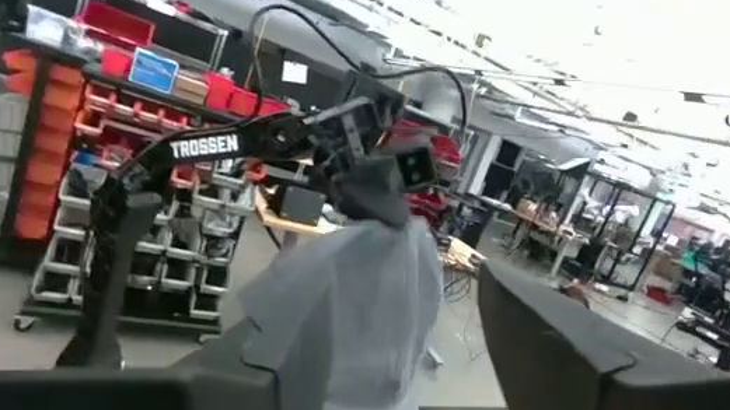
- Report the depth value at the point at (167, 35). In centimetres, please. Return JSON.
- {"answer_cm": 394.3}
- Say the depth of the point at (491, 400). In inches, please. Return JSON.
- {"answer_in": 113.9}
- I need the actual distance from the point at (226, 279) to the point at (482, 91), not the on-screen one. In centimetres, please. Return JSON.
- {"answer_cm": 426.0}
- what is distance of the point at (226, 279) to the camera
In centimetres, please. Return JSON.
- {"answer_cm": 246.8}
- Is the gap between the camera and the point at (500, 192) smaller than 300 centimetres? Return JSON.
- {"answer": false}
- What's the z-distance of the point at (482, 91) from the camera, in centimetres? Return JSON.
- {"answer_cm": 560.5}
